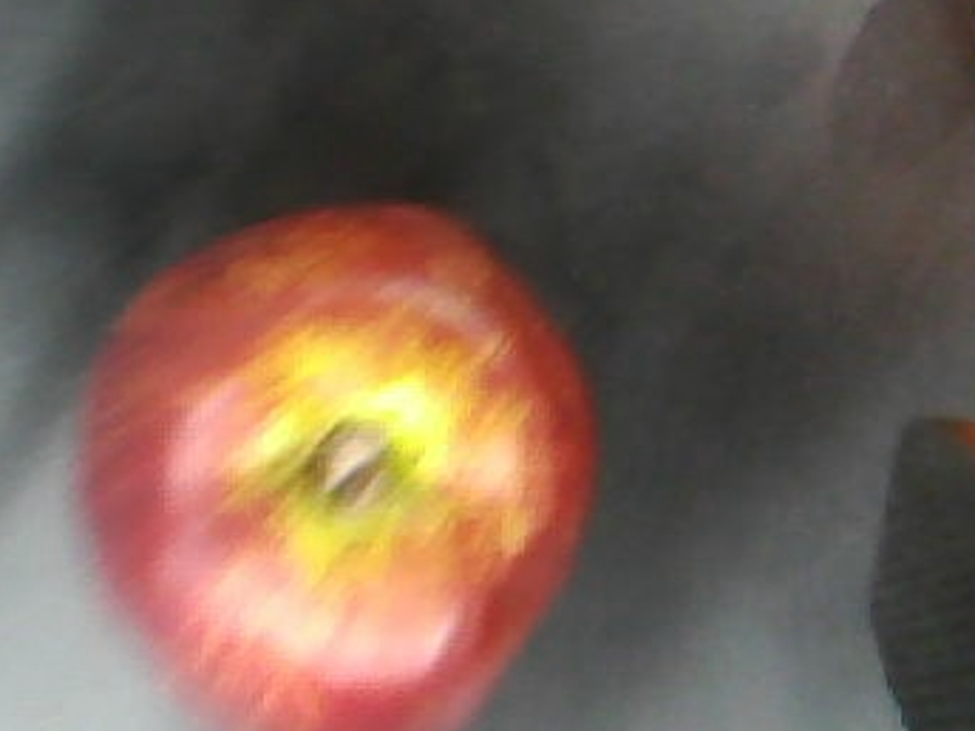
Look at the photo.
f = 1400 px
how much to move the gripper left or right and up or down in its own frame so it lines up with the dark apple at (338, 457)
Shift 5 mm left and 23 mm down.

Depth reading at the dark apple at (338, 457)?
I'd estimate 172 mm.

